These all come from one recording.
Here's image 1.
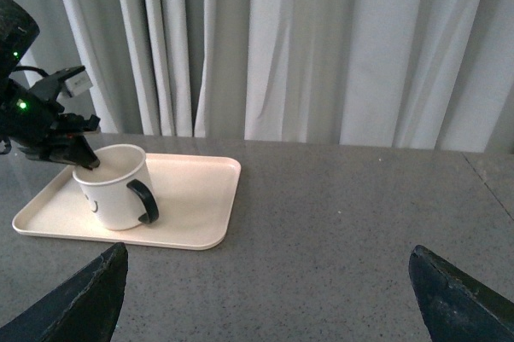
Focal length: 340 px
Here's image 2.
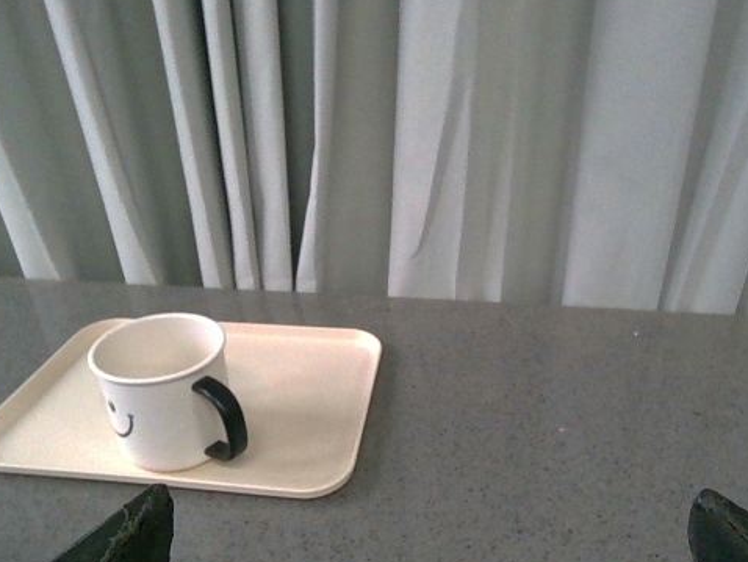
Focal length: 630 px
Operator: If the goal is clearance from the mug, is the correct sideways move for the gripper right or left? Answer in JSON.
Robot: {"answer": "right"}
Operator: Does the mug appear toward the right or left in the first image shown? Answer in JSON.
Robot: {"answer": "left"}
